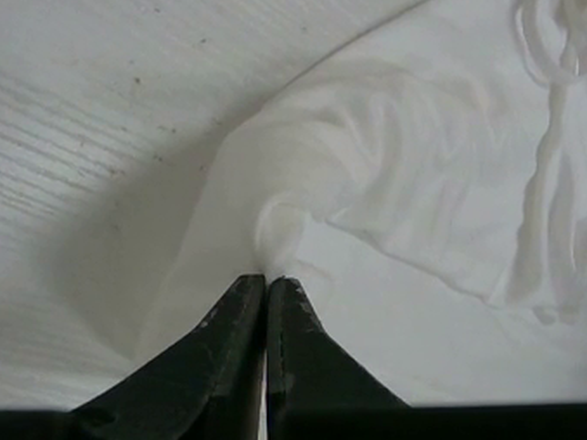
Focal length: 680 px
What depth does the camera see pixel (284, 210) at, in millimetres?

238

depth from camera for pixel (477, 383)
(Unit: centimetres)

30.9

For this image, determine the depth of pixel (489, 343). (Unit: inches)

12.4

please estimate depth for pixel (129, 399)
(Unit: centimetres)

8.0

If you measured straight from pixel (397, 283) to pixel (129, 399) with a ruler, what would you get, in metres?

0.206

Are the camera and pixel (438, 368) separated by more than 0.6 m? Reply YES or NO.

NO

